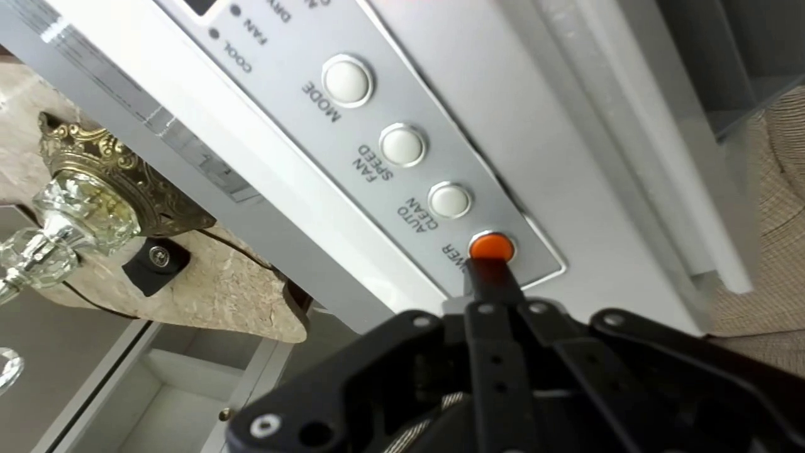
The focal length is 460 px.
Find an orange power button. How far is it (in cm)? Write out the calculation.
Location: (491, 245)
Edges: (470, 244), (514, 249)
Span in pixels = sqrt((514 - 470)**2 + (249 - 244)**2) = 44 px
True span ~ 1.6 cm
Depth = focal length * true span / span in pixels = 460 * 1.6 / 44 = 16.7 cm
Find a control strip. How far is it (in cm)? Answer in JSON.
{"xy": [375, 114], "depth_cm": 14.2}
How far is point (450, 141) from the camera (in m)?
0.14
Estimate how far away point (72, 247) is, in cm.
53.5
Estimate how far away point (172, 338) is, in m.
1.57
